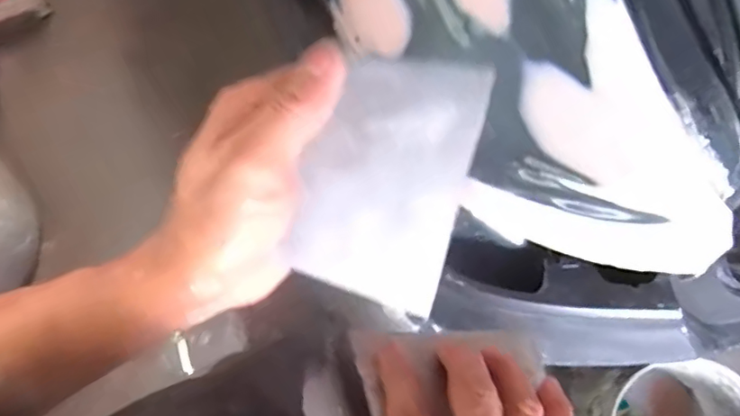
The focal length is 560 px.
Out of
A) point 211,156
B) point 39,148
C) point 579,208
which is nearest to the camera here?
point 211,156

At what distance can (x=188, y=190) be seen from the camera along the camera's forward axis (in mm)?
242

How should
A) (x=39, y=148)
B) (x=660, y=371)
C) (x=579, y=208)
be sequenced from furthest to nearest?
(x=39, y=148) > (x=660, y=371) > (x=579, y=208)

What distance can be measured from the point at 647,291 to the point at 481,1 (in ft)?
1.05

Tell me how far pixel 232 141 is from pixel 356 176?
0.06 m

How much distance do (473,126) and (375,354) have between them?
5.38 inches

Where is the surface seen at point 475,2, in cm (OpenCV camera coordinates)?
(7.4, -14.4, 38.9)

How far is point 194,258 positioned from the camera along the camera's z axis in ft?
0.80

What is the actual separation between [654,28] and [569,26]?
0.264 feet

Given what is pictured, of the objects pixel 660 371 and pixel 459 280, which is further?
pixel 660 371

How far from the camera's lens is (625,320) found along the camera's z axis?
55.5cm

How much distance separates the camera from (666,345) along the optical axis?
0.60m

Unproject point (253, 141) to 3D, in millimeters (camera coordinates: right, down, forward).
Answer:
(-50, -28, 239)

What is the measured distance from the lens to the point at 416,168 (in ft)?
0.89

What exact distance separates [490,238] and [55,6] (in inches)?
61.74

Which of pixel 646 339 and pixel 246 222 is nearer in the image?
pixel 246 222

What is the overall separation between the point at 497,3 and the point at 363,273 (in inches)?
8.70

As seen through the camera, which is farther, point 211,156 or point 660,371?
point 660,371

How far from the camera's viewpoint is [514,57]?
0.38 metres

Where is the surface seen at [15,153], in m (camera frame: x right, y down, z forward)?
(-1.084, -0.167, 1.704)

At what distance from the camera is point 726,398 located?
1053mm

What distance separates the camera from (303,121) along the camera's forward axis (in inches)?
9.67

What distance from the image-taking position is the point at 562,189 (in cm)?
37.0
